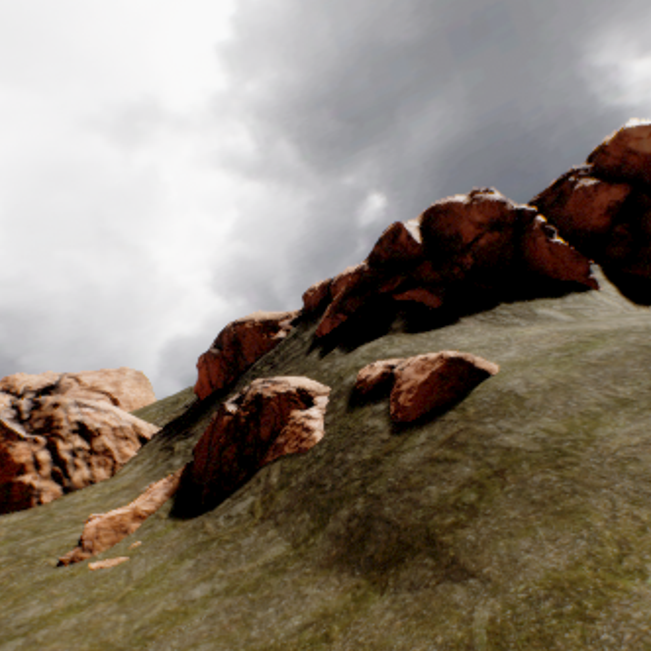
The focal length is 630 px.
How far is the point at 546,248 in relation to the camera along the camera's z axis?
84.7ft

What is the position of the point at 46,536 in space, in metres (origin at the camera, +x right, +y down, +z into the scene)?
(-10.53, 8.05, 22.86)

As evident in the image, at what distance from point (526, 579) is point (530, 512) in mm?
1798

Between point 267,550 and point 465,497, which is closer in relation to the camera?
point 465,497

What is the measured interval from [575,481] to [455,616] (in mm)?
3730

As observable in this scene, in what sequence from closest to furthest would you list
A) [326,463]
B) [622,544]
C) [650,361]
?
1. [622,544]
2. [650,361]
3. [326,463]

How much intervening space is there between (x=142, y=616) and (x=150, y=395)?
188 feet

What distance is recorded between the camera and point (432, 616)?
377 inches

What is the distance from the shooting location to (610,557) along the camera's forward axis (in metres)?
9.33

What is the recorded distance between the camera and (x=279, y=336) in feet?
110

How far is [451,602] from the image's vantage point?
965 centimetres

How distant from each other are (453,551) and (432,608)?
1.26 meters

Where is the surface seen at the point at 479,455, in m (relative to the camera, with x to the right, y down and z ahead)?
(3.31, 2.87, 13.24)

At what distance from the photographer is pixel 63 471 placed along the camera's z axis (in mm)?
29958

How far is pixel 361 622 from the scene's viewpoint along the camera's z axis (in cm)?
1027

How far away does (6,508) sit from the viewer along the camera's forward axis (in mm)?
28240

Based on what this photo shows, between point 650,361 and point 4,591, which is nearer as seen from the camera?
point 650,361

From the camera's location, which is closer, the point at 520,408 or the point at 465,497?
the point at 465,497

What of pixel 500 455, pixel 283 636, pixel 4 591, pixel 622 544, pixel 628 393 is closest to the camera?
pixel 622 544

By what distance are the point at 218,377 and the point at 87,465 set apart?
26.9 feet

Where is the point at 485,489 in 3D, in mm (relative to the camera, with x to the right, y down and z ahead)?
(3159, 3297, 12093)

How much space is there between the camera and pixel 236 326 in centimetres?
3515

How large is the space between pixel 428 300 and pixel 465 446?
11.4 metres
